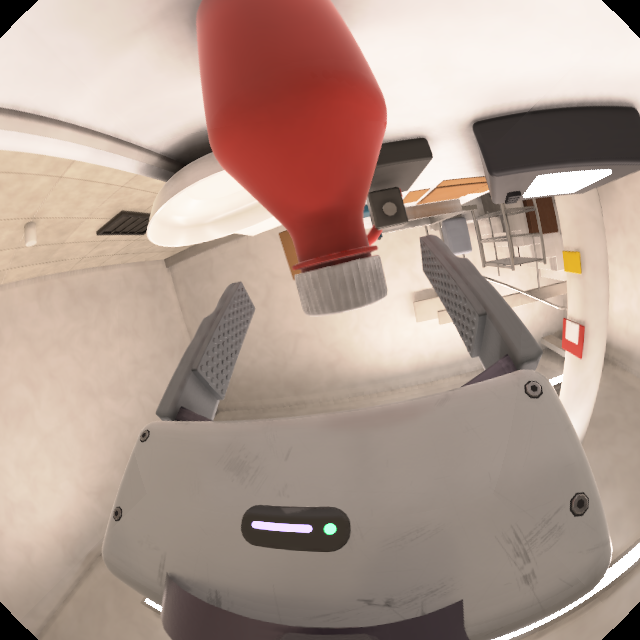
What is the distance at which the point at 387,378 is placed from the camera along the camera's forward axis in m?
4.393

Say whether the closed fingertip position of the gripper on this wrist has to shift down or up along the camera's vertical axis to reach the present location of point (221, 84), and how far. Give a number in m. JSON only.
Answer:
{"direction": "up", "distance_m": 0.052}

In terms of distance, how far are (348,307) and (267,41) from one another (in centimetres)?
9.7

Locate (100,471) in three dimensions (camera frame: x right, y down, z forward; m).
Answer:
(-2.891, 1.996, 2.069)

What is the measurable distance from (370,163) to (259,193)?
0.041 metres

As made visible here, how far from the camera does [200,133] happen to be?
18.5cm

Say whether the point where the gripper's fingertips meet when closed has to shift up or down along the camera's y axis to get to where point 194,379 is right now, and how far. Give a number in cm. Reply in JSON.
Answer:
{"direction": "down", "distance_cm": 5.0}

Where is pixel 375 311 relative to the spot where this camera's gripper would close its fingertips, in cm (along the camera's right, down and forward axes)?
(90.2, -11.3, 399.2)

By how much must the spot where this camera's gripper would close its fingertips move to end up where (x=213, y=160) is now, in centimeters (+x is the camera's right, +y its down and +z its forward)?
(-10.5, -12.2, 4.9)

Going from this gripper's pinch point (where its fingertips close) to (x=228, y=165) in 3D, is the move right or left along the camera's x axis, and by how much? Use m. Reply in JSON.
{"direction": "left", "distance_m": 0.040}

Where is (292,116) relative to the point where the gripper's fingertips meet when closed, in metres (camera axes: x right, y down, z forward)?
(-0.014, -0.033, -0.086)

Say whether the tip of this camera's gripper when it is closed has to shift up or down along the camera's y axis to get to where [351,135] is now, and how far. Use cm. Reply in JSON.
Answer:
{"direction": "up", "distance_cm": 3.2}

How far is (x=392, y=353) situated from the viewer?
13.999ft

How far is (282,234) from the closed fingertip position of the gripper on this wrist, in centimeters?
78.2

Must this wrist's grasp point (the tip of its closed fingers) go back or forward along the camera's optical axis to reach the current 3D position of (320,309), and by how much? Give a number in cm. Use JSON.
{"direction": "back", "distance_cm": 5.6}

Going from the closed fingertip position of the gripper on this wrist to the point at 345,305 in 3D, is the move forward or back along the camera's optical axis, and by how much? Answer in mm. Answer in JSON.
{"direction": "back", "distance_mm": 59}

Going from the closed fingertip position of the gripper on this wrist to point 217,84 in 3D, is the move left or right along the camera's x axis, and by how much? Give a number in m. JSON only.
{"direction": "left", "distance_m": 0.041}

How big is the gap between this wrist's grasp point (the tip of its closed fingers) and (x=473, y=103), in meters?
0.299

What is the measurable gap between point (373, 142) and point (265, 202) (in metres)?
0.044

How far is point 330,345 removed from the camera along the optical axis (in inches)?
172.98
